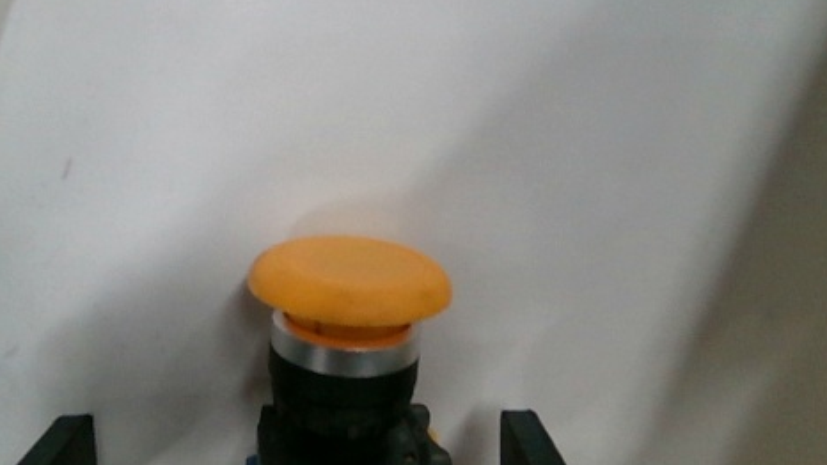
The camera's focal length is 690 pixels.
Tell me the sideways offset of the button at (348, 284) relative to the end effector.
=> To be in line with the button at (348, 284), the fingertips should slide 1.1 cm right.
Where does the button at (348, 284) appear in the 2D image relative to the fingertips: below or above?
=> In the 2D image, the button at (348, 284) is above the fingertips.
